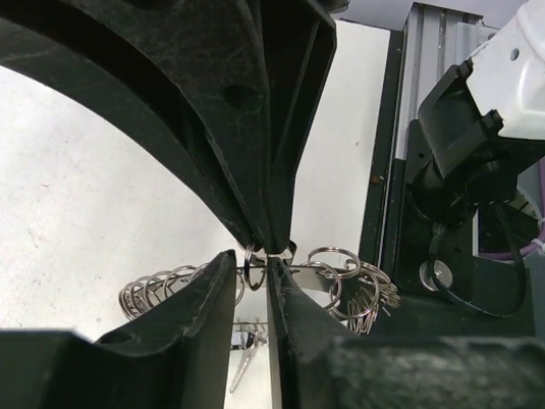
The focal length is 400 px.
Relative to the camera, the surface at 43,79 sits at a depth of 8.0 centimeters.
Measured point to point, the surface at 174,73 and the surface at 467,47 are 55.4 centimeters apart.
In the real scene, the surface at 43,79 and the surface at 151,78 are separated by 2.1 centimeters, point to point.
The surface at 411,103 sits 46.9 centimeters from the camera.
The surface at 467,47 has a depth from the camera of 52.6 centimeters.
The estimated depth of the surface at 151,78 from the camera is 8.8 centimeters.
Seen from the camera, the surface at 388,179 lies at a depth of 41.7 centimeters.
